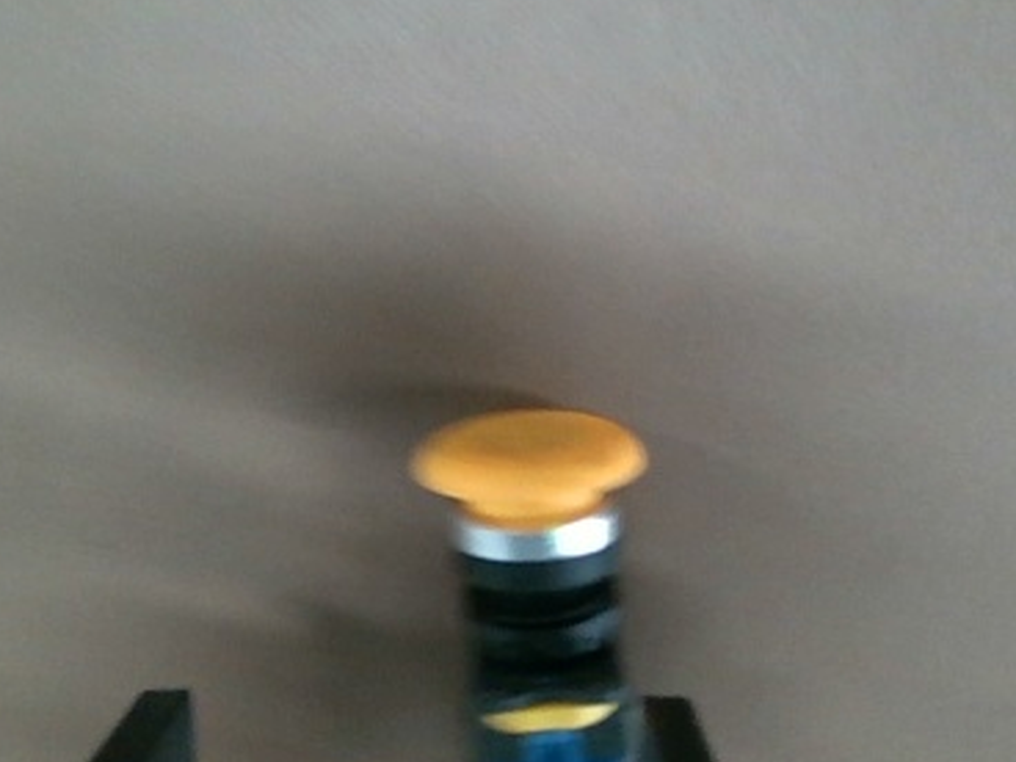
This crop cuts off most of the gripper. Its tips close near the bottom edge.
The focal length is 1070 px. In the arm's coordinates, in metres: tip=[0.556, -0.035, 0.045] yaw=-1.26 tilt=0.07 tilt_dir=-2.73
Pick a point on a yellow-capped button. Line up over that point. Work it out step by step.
Yellow-capped button: pixel (525, 465)
Spot straight below the gripper: (434, 610)
Error right in the picture: about 0.017 m
Error up in the picture: about 0.038 m
Picture right, in the arm's axes = (cos(yaw), sin(yaw)) = (cos(-1.26), sin(-1.26)) = (0.306, -0.952)
Picture up, in the arm's axes = (-sin(yaw), cos(yaw)) = (0.952, 0.306)
Move = error right * picture right + error up * picture up = 0.017 * (0.306, -0.952) + 0.038 * (0.952, 0.306) = (0.041, -0.005) m
Target = tip + move = (0.556, -0.035) + (0.041, -0.005) = (0.597, -0.040) m
Length of the move = sqrt(0.041^2 + (-0.005)^2) = 0.041 m
Lined up to begin with (within 0.02 m)? 0.041 >= 0.02, so no
